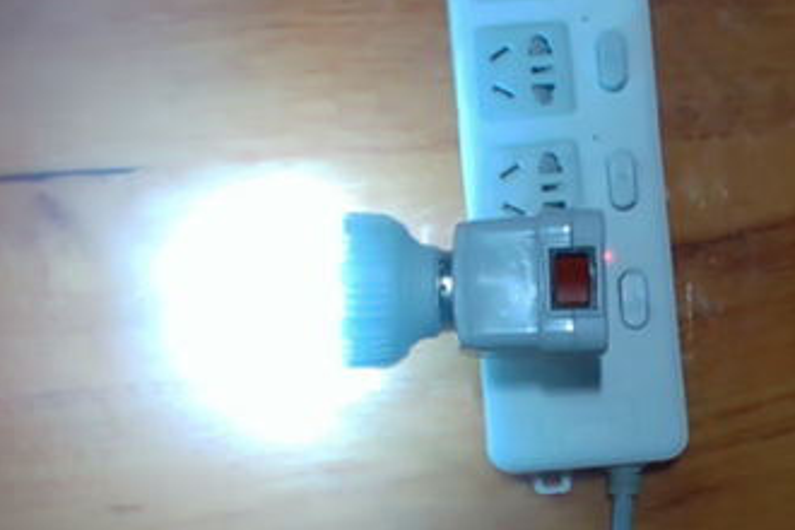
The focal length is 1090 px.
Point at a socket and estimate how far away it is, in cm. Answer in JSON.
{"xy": [521, 51], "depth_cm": 38.1}
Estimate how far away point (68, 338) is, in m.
0.412
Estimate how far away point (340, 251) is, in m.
0.326
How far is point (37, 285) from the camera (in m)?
0.413
